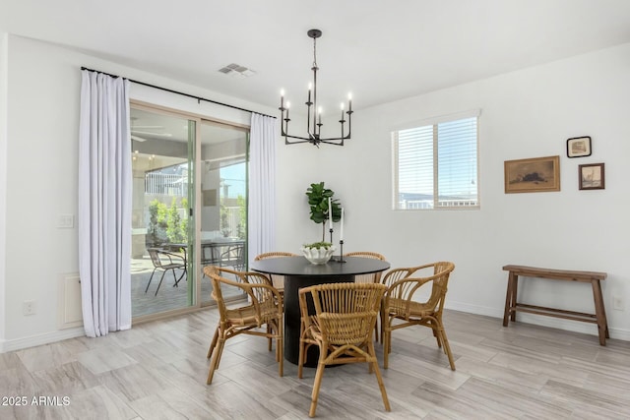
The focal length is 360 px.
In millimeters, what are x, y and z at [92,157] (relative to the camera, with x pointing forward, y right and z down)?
(3525, -2196, -514)

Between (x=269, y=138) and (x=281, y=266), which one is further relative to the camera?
(x=269, y=138)

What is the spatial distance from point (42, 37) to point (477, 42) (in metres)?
3.97

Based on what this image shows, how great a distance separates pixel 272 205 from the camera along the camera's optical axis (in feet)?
17.1

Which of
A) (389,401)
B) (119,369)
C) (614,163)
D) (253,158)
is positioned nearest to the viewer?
(389,401)

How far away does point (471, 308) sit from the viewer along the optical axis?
4.33 m

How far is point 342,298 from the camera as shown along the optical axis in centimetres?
220

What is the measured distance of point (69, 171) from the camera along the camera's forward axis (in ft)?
11.4

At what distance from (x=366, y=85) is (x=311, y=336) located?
3.16 metres

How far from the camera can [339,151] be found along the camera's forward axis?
570 cm

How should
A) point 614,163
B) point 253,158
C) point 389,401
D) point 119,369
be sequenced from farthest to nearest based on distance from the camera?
point 253,158 → point 614,163 → point 119,369 → point 389,401

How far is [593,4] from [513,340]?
2.88m

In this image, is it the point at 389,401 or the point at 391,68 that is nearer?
the point at 389,401

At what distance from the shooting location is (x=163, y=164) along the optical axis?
4254 mm

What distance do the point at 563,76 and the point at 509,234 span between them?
1.74 meters

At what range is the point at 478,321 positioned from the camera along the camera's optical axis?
13.1 feet

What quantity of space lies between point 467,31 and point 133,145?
140 inches

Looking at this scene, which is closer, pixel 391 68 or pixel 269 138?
pixel 391 68

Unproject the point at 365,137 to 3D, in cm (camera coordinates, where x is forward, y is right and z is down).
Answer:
(537, 76, -109)

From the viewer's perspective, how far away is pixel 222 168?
4.83 metres

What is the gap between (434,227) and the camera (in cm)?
466

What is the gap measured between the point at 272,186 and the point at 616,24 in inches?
159

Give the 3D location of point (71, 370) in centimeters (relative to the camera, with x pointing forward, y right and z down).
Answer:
(274, -187, 123)
